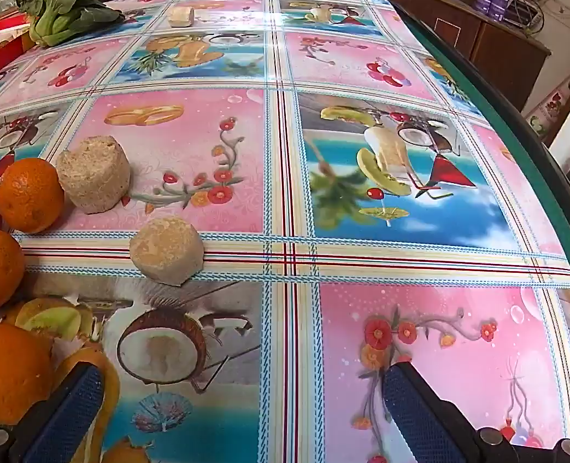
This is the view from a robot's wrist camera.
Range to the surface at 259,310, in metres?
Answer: 0.123 metres.
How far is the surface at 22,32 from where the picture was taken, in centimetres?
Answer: 33.1 centimetres.
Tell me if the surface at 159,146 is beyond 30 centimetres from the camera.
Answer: No.
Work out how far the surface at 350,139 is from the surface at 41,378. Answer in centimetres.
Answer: 19.7 centimetres.
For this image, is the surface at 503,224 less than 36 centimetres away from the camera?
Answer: Yes.
